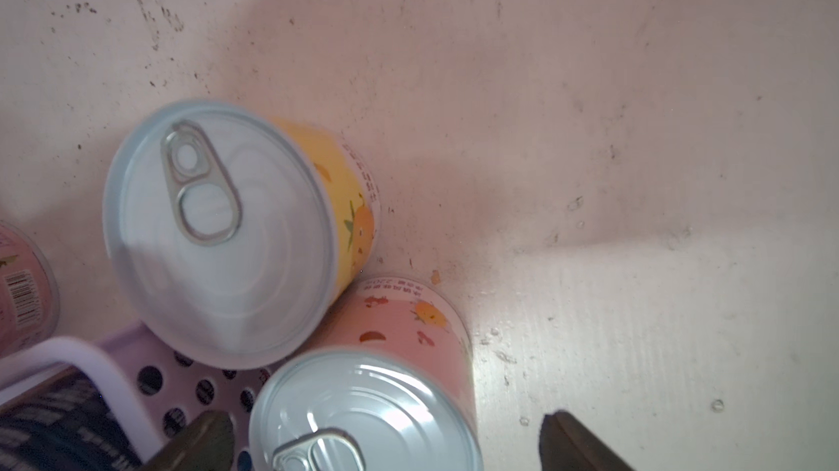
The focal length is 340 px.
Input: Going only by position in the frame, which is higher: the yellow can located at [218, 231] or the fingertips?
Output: In the frame, the yellow can located at [218, 231] appears higher than the fingertips.
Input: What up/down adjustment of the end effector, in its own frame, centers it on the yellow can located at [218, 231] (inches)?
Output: It's 1.7 inches up.
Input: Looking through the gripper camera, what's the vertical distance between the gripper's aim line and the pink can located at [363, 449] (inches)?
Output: Jog 0.7 inches down.
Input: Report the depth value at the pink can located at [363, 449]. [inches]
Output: 4.3 inches, roughly.
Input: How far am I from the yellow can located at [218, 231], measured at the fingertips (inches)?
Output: I estimate 3.0 inches.
